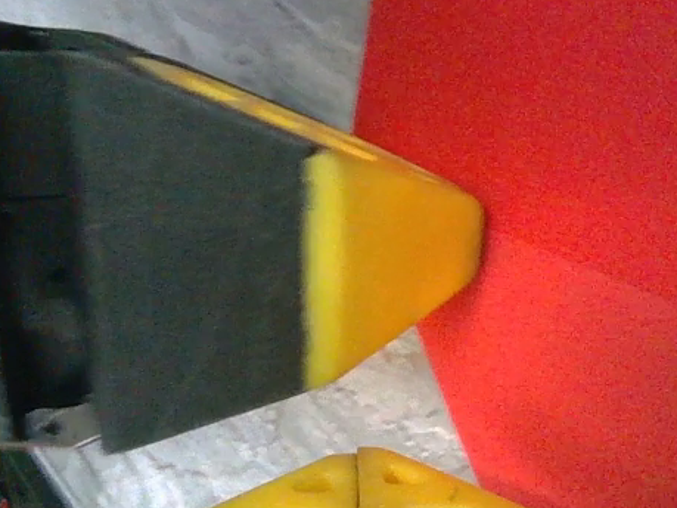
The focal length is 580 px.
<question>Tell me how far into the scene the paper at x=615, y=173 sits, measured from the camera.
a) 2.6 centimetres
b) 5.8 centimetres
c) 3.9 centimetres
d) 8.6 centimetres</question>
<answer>d</answer>
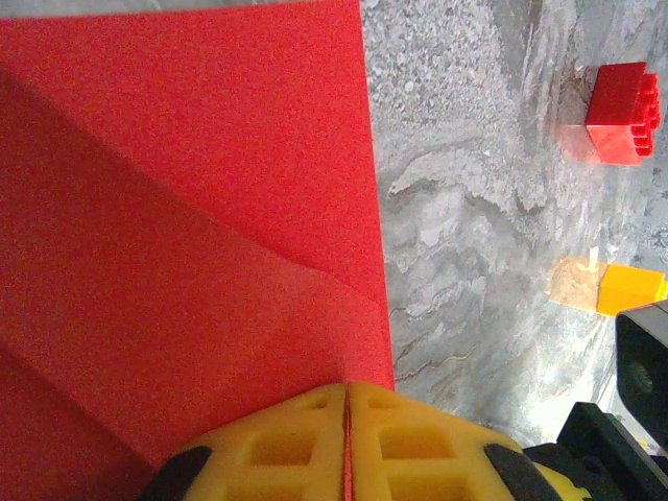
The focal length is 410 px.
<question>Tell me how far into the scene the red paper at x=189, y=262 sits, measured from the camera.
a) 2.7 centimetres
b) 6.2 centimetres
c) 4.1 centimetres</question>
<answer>b</answer>
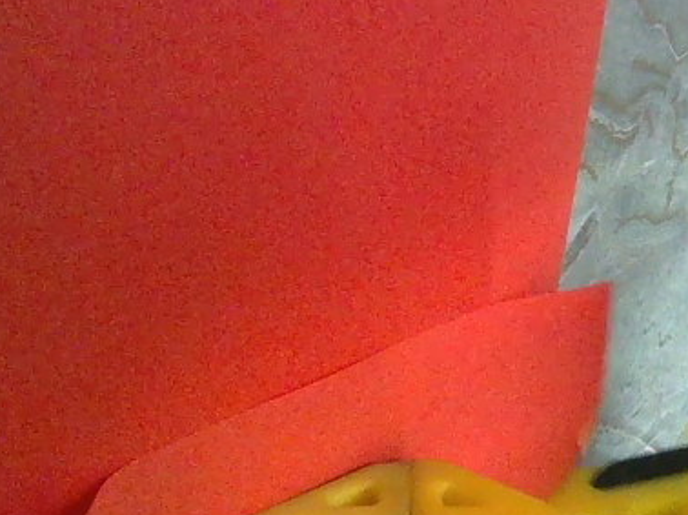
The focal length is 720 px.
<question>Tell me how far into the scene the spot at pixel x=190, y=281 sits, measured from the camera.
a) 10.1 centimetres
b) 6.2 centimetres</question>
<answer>b</answer>
